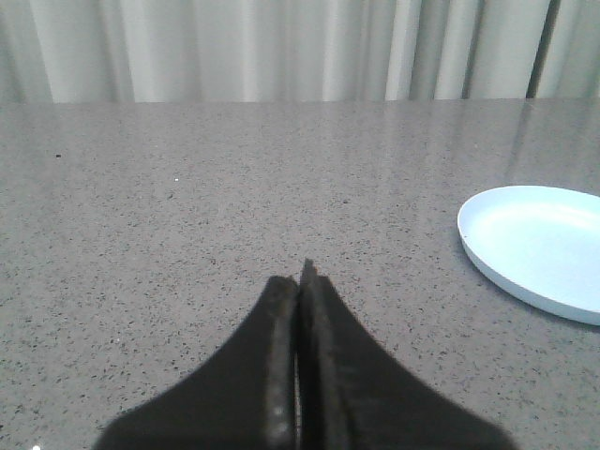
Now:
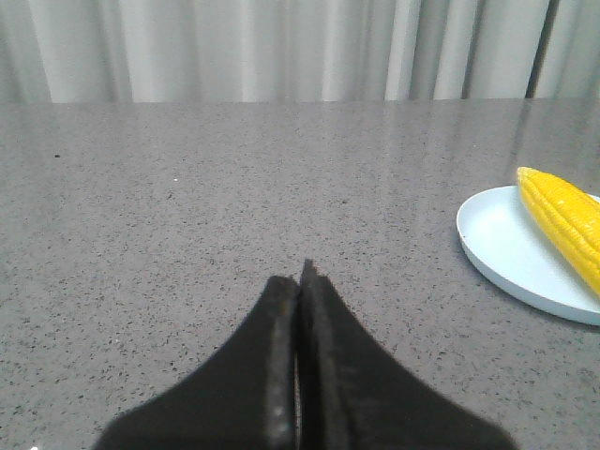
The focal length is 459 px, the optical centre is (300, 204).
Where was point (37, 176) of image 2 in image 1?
[38, 176]
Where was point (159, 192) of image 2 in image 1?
[160, 192]
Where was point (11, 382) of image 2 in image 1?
[13, 382]
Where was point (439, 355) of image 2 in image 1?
[440, 355]
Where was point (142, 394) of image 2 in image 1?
[143, 393]
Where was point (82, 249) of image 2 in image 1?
[84, 249]
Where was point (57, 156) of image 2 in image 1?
[58, 155]
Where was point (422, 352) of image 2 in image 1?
[423, 351]
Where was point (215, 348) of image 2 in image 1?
[216, 347]
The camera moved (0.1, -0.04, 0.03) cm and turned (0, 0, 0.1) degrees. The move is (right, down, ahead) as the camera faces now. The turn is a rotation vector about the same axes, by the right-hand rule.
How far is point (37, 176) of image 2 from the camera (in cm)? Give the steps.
Same point in image 1: (38, 176)
Lens distortion: small
Corrected for the turn = (38, 176) rotated by (0, 0, -0.1) degrees = (38, 176)
Disparity in x = 38 − 37 = 1 px, too small to triangulate
Depth by eye ≈ 51.0 cm
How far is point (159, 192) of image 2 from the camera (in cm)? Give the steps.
Same point in image 1: (160, 192)
Lens distortion: small
Corrected for the turn = (160, 192) rotated by (0, 0, -0.1) degrees = (160, 192)
Disparity in x = 160 − 159 = 1 px, too small to triangulate
Depth by eye ≈ 48.1 cm
